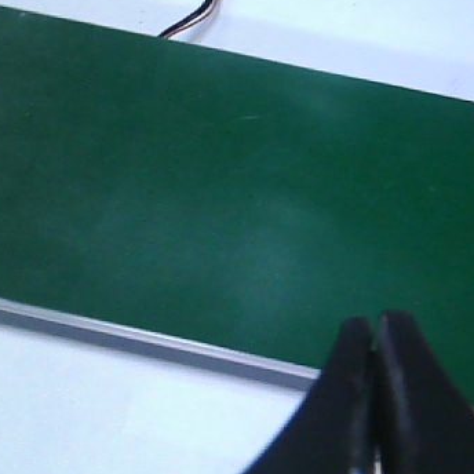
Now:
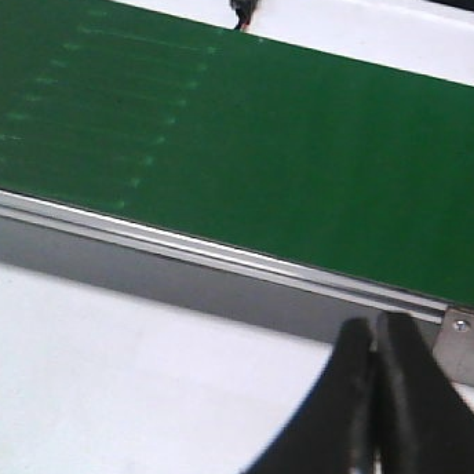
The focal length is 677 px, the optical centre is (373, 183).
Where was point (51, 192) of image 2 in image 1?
[5, 288]
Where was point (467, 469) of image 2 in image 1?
on the gripper
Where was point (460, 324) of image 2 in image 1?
hidden
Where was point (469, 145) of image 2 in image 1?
[470, 186]
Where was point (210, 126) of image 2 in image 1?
[174, 183]
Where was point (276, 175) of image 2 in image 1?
[250, 246]
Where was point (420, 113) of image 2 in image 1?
[415, 145]
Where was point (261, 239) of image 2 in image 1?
[236, 333]
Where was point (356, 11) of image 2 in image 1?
out of view
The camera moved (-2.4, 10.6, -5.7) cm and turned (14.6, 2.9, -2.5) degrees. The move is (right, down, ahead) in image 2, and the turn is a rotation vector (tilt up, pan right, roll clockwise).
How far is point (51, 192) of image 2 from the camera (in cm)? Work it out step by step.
In image 1: (5, 288)
Lens distortion: small
Without the rotation = (5, 288) rotated by (-14.6, -2.9, 2.5) degrees = (-80, 463)
Shift in y = 463 - 192 = 271 px
Pixels from centre = 463 - 183 = 280 px
Depth = (focal length · move down - pixels from centre · move ahead) / shift = (677 · 10.6 - 280 · (-5.7)) / 271 = (7176.2 - (-1596)) / 271 = 8772.2 / 271 = 32.4 cm
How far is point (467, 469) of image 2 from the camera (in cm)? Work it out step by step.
In image 1: it moves with the camera, so can't triangulate
Depth by eye ≈ 7.0 cm
